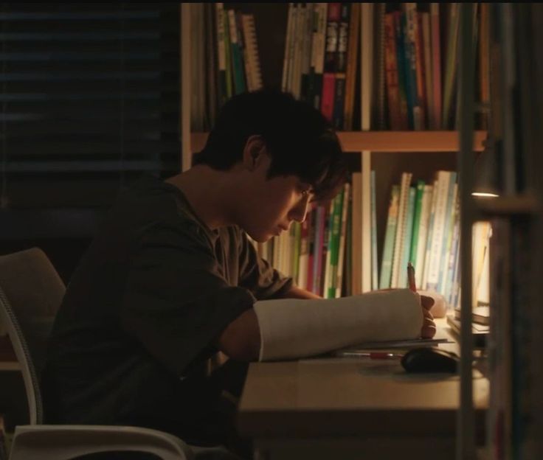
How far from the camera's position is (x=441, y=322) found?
2.03 m

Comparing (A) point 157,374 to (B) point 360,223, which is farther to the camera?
(B) point 360,223

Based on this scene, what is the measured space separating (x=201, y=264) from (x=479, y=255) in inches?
35.4

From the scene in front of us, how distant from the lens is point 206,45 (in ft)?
8.29

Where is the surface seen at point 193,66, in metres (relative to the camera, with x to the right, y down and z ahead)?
(-0.21, -0.44, 2.51)

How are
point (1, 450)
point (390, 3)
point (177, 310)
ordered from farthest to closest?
point (390, 3), point (1, 450), point (177, 310)

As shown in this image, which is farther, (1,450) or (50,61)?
(50,61)

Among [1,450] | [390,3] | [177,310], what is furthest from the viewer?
[390,3]

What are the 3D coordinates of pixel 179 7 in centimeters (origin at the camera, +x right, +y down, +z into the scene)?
(-28, -67, 277)

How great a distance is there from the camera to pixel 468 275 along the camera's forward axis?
0.97m

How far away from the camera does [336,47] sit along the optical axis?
2471 mm

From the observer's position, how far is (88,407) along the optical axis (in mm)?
1579

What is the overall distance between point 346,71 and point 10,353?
117 centimetres

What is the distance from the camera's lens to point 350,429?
1010 millimetres

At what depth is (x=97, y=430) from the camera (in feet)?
4.50

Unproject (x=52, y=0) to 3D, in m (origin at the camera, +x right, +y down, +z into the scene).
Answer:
(-0.67, -0.70, 2.81)

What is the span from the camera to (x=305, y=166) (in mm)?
1740

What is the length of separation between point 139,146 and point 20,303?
122cm

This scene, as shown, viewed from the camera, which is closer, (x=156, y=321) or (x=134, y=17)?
(x=156, y=321)

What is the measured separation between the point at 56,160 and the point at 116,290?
4.38 feet

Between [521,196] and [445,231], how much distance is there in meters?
1.53

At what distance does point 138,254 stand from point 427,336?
54cm

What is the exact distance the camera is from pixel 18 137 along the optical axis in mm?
2803
